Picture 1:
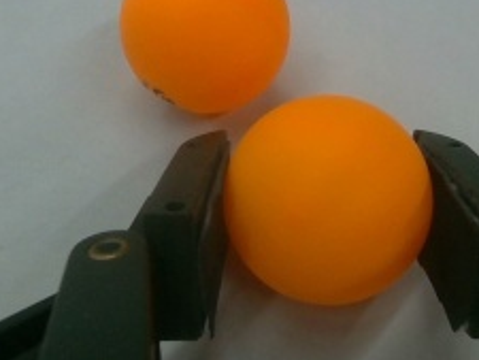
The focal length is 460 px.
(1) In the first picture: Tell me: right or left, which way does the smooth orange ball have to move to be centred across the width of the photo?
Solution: Left.
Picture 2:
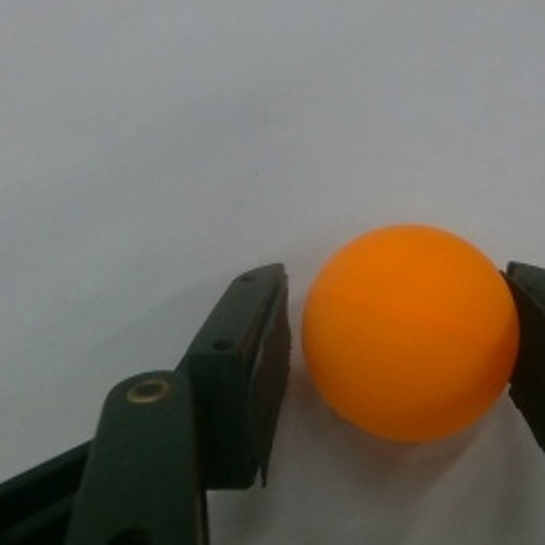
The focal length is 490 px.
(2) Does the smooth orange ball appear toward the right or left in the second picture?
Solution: Right.
